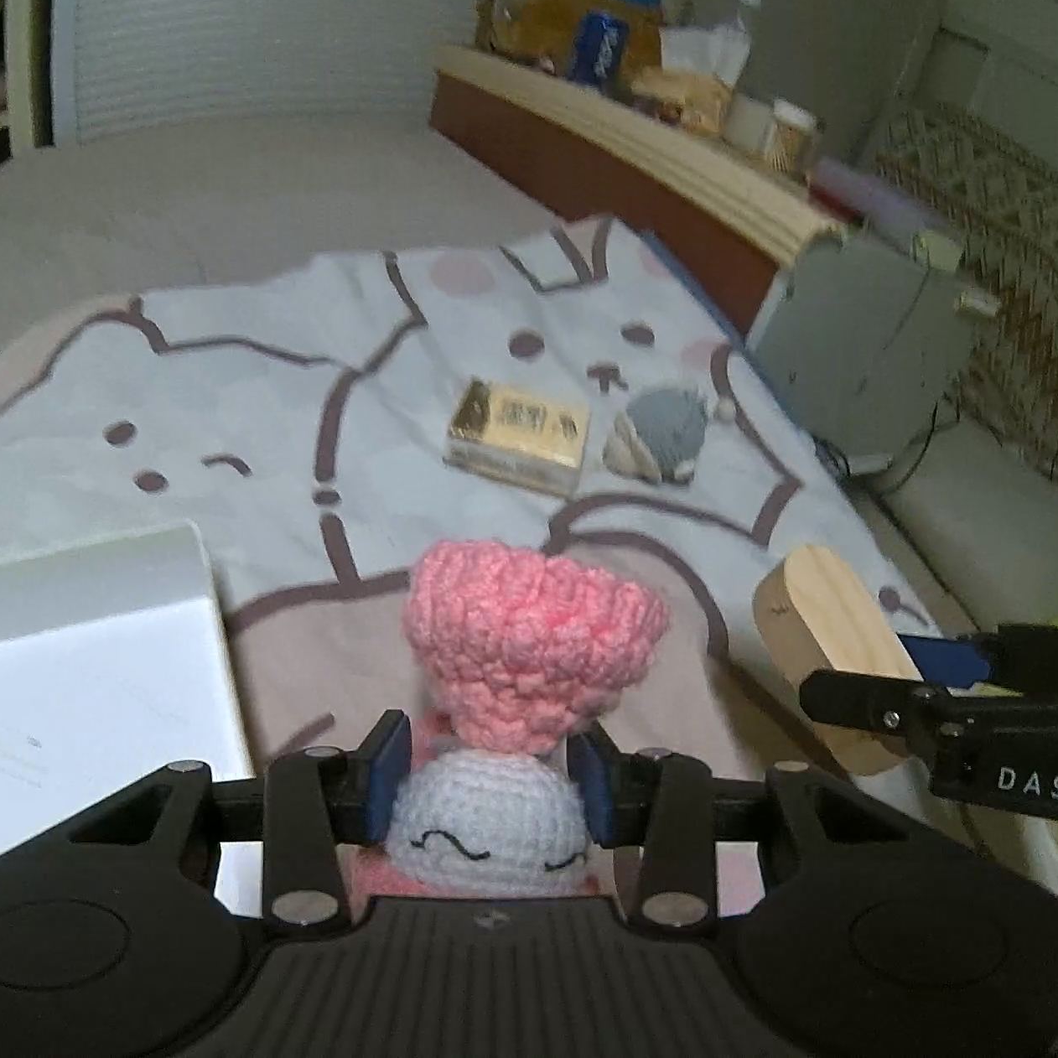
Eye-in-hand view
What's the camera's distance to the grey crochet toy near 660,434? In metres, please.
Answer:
0.330 metres
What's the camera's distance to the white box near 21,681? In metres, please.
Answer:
0.217 metres
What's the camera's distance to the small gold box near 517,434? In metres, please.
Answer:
0.322 metres
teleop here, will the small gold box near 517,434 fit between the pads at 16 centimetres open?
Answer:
Yes
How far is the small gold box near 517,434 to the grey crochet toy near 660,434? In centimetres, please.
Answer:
8.0 centimetres
